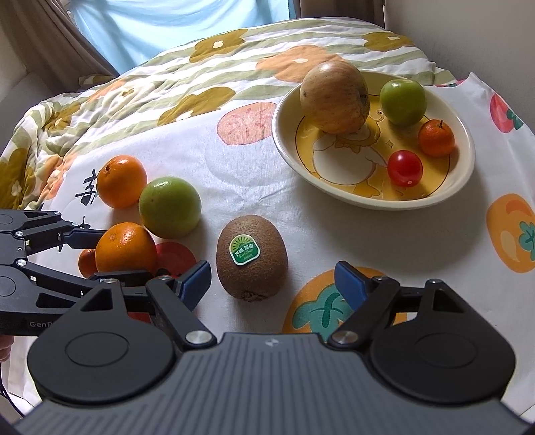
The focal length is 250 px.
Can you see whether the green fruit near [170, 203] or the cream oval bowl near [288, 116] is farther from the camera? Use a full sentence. Comparing the green fruit near [170, 203] with the cream oval bowl near [288, 116], the object at greater depth is the cream oval bowl.
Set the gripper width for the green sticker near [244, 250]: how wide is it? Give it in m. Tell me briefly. For the green sticker near [244, 250], the width is 0.018 meters.
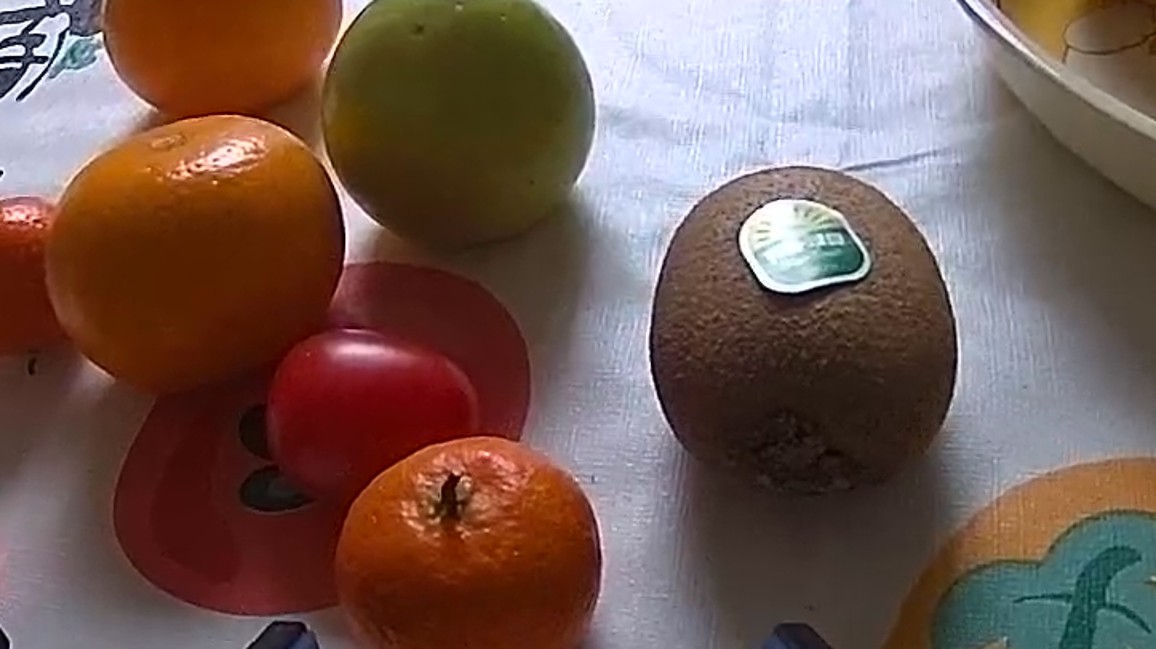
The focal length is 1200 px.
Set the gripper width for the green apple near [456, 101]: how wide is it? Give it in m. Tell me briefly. For the green apple near [456, 101], the width is 0.055 meters.
